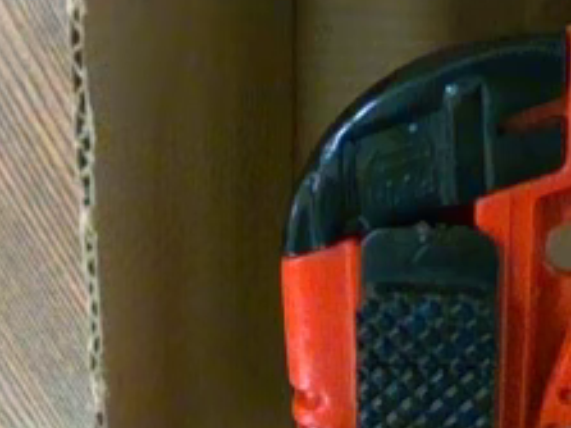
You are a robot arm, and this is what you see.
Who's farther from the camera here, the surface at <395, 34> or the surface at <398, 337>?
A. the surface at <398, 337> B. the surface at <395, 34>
B
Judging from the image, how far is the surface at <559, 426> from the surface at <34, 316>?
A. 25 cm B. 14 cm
B
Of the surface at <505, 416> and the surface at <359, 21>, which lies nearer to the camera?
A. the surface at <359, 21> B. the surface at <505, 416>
B
